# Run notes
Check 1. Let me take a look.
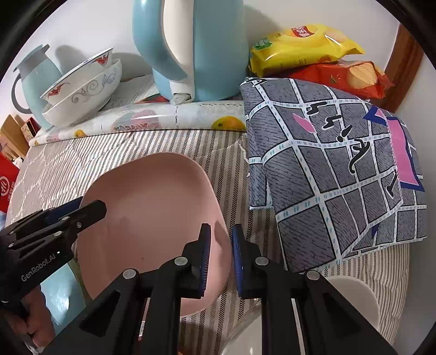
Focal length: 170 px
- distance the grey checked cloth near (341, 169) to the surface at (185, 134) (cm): 17.4
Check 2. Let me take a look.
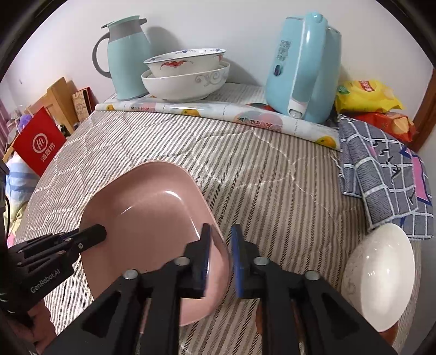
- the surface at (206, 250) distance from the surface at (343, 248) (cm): 18.5
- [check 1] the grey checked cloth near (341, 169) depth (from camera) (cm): 12.2
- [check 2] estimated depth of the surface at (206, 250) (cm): 8.7
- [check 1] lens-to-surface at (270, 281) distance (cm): 6.2
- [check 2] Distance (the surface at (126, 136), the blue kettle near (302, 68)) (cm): 31.9
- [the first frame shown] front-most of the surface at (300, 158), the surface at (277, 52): surface at (300, 158)
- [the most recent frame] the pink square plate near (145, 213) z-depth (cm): 16.1
